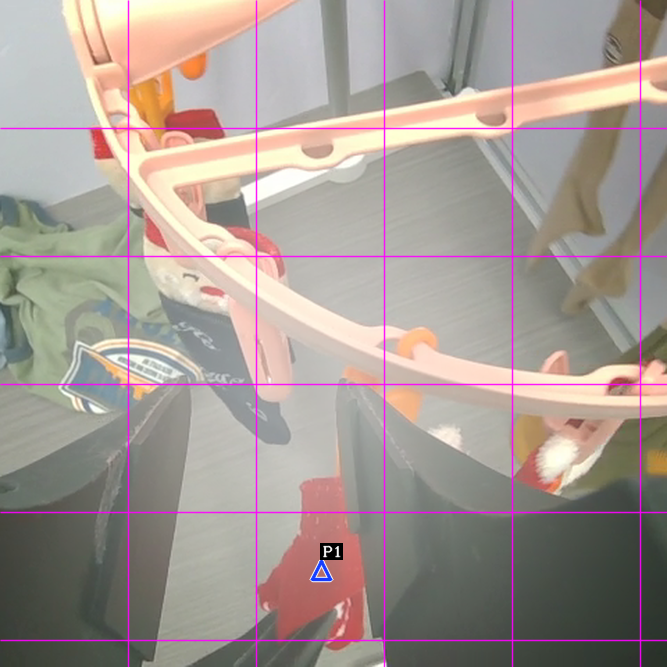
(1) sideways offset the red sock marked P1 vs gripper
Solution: About 2.1 centimeters to the right.
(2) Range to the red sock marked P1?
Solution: Approximately 20.3 centimeters.
